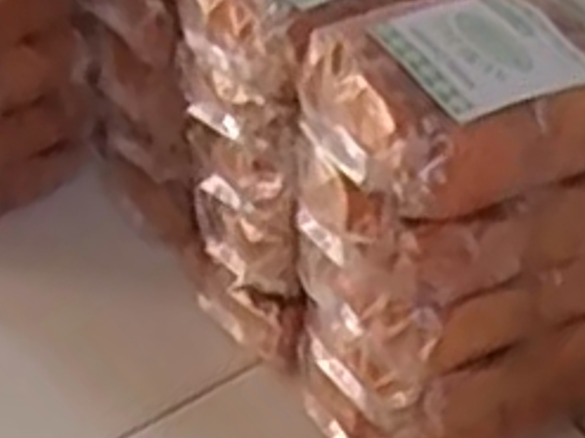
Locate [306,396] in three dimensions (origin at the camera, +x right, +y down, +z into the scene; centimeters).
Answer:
(0.9, 12.2, 92.8)

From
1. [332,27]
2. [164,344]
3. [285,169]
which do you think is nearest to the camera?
[332,27]

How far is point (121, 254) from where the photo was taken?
1.08 meters

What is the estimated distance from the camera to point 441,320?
80.1cm

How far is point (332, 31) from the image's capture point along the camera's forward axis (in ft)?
2.58

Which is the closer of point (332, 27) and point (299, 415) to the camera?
point (332, 27)

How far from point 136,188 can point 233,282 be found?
150mm

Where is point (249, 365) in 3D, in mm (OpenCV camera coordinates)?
(-31, 107, 980)

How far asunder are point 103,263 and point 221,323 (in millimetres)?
130

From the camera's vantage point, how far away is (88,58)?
3.538 feet

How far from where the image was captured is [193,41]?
0.88 m

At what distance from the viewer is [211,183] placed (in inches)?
36.56

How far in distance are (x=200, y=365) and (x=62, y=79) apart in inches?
10.64

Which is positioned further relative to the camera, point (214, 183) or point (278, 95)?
point (214, 183)

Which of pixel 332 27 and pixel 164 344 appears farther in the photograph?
pixel 164 344

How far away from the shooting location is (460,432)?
88.4 centimetres

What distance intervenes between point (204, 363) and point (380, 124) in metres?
0.30

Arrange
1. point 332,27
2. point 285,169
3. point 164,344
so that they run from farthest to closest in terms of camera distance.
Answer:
1. point 164,344
2. point 285,169
3. point 332,27

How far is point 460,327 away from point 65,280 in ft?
1.28

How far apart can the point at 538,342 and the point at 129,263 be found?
36.0cm

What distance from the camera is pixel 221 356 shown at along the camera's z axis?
0.98 metres

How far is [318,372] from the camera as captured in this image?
3.044 ft

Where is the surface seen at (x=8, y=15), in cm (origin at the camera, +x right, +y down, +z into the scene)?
(-21.0, -15.1, 98.3)
